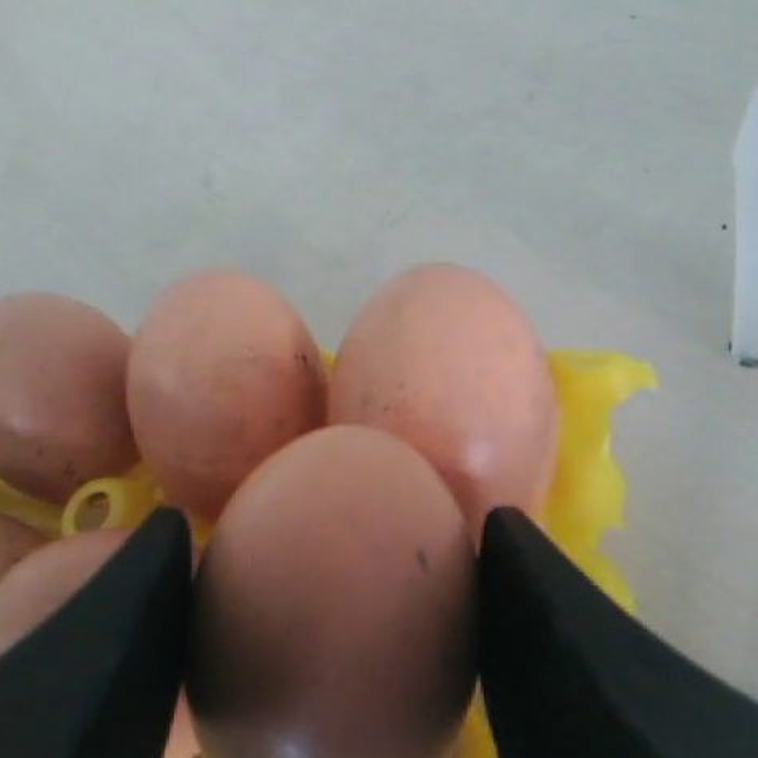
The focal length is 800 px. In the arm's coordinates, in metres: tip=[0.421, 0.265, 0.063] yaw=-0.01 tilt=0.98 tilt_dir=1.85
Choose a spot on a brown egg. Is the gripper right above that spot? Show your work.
Brown egg: at (333, 649)
Going straight down, the gripper lands at: (332, 587)
Offset right in the image: about 0.007 m
Offset up in the image: about -0.013 m
Image right, in the arm's axes = (cos(yaw), sin(yaw)) = (cos(-0.01), sin(-0.01)) = (1.000, -0.010)
Image up, in the arm's axes = (-sin(yaw), cos(yaw)) = (0.010, 1.000)
Move = offset right * image right + offset up * image up = 0.007 * (1.000, -0.010) + (-0.013) * (0.010, 1.000) = (0.007, -0.013) m
Goal = tip + move = (0.421, 0.265) + (0.007, -0.013) = (0.428, 0.252) m
Length of the move = sqrt(0.007^2 + (-0.013)^2) = 0.015 m
Lined up (within 0.02 m)? 0.015 < 0.02, so yes
